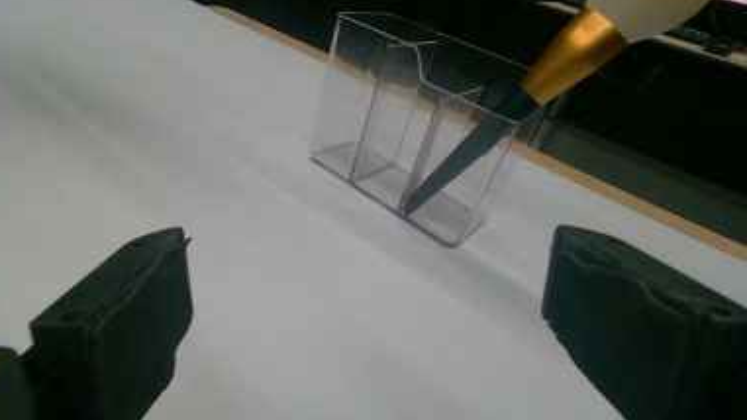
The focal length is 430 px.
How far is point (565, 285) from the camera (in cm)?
8.6
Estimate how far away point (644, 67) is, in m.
1.347
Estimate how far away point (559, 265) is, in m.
0.087
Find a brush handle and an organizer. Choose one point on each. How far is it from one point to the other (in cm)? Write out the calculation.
Brush handle: at (516, 106), depth ≈ 23.0 cm
Organizer: at (412, 87), depth ≈ 23.9 cm
Difference across the image ≈ 5.6 cm
Depth difference = 23.9 − 23.0 = 0.9 cm
Straight-line distance = √(difference across the image² + depth difference²) = √(5.6² + 0.9²) = 5.7 cm
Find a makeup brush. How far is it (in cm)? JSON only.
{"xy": [630, 12], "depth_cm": 19.3}
